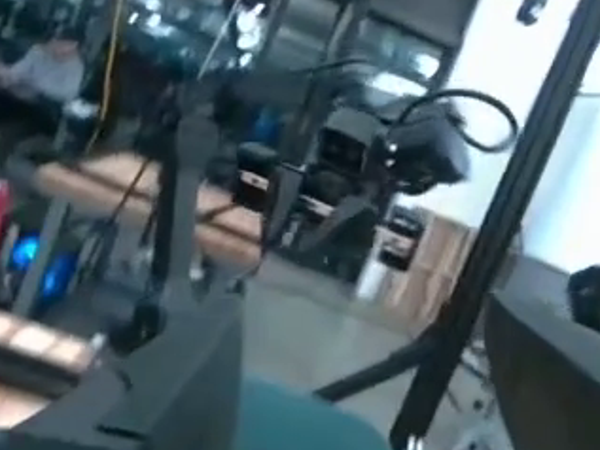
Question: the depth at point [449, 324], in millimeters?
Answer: 799 millimeters.

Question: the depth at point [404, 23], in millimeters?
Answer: 4771 millimeters.

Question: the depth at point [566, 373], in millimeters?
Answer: 79 millimeters.

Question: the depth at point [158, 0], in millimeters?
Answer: 4550 millimeters.

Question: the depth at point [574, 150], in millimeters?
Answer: 4372 millimeters.

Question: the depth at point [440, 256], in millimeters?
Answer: 5253 millimeters.

